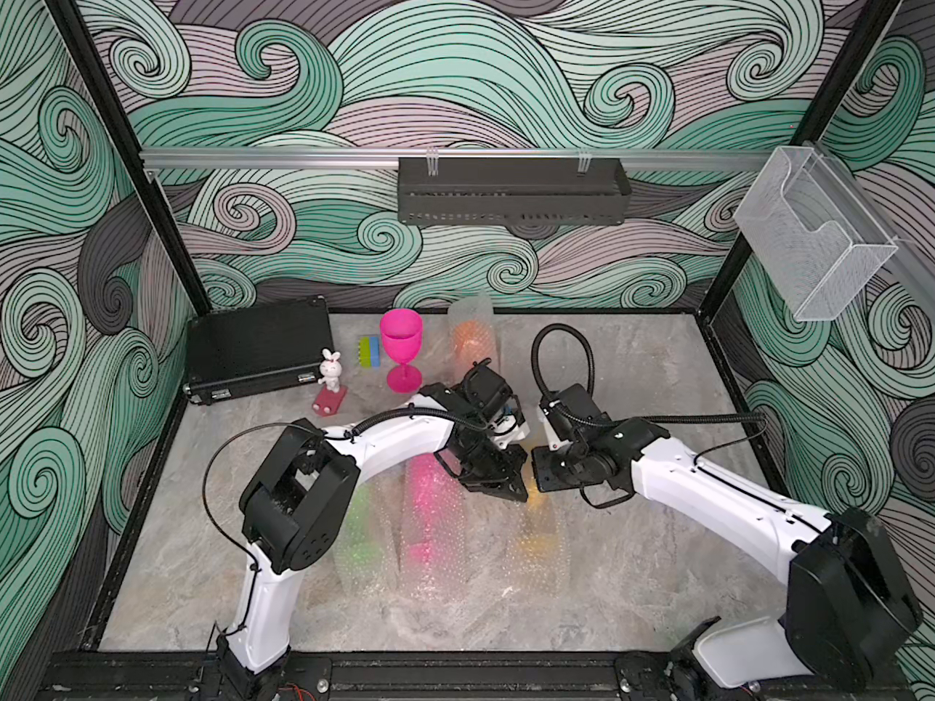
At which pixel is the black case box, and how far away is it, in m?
(285, 343), 1.177 m
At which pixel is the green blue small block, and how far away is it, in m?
(367, 349), 1.145 m
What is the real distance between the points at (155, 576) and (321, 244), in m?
0.702
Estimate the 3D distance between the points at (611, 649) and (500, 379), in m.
0.436
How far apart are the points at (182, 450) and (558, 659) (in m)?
0.744
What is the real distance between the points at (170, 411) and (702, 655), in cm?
102.9
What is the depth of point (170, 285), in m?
1.130
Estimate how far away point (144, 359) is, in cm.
103.3
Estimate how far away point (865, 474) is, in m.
0.835
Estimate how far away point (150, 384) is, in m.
1.047
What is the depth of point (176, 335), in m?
1.152
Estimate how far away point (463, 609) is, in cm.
81.8
